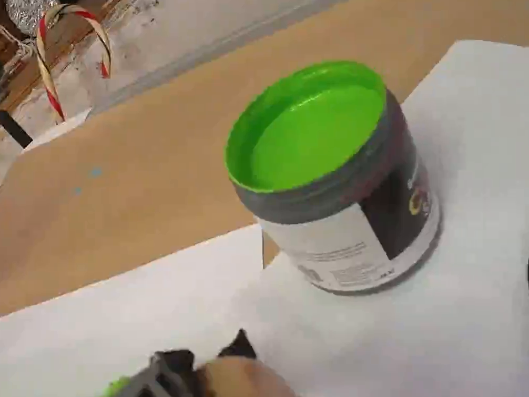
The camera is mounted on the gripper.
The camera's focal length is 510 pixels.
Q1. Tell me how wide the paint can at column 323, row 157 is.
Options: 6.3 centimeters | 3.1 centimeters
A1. 6.3 centimeters

